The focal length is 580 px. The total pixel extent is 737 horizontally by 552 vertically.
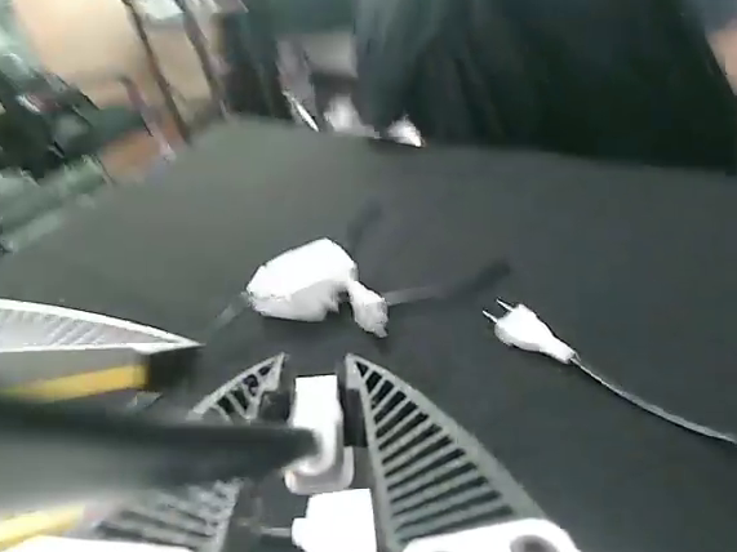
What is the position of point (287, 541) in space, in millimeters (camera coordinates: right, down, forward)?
(-37, 122, 267)

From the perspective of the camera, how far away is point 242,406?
110 mm

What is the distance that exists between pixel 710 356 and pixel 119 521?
29.3 cm

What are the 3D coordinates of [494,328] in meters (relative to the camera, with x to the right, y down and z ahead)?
(0.073, 0.030, 0.335)

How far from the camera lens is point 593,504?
250mm

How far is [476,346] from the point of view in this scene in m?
0.328

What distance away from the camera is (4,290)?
18.82 inches

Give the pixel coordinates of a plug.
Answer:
[318, 428]

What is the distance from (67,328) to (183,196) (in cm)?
40.0

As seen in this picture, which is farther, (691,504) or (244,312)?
(244,312)

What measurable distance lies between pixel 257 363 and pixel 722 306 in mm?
261

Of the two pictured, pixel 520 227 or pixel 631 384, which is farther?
pixel 520 227

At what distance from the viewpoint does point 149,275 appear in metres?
0.449

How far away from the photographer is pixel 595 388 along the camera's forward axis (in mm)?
291

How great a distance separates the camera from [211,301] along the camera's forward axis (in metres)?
0.409

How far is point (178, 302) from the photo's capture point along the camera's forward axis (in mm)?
416

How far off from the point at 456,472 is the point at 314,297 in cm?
28.0

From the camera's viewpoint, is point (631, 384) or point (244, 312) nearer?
point (631, 384)
